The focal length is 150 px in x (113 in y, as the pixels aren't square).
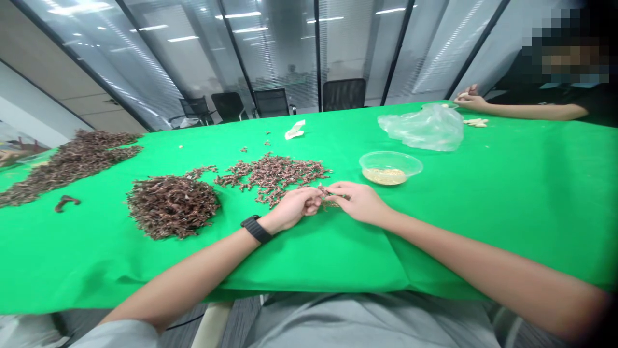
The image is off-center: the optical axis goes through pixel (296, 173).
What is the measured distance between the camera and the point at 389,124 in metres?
0.539

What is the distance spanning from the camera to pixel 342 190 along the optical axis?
0.991 feet

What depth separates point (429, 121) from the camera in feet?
1.499

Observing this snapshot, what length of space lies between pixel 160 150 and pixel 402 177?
3.543ft

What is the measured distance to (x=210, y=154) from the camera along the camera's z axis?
0.679 meters

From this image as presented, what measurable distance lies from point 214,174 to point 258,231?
37.5 centimetres

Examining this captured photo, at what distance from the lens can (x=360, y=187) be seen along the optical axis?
0.283 metres

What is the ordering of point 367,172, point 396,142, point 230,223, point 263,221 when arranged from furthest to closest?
point 396,142 > point 367,172 > point 230,223 > point 263,221

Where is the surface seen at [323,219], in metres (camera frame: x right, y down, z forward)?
(0.058, 0.131, 0.328)

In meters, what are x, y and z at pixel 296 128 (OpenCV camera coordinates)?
(-0.002, -0.294, 0.747)

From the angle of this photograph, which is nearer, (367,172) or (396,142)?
(367,172)

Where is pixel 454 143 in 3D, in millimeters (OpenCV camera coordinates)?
(506, -126, 486)

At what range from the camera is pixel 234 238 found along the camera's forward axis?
0.832 feet

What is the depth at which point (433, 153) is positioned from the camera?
49.2 centimetres

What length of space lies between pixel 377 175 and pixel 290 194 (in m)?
0.250

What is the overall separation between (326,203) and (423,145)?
0.456 m

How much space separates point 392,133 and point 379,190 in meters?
0.333

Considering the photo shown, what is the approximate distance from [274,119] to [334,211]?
2.940 feet

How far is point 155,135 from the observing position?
103.0 centimetres

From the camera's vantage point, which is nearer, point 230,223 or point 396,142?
point 230,223

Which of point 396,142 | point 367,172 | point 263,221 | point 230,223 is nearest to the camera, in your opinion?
point 263,221

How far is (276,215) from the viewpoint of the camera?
281 mm

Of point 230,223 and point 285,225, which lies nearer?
point 285,225
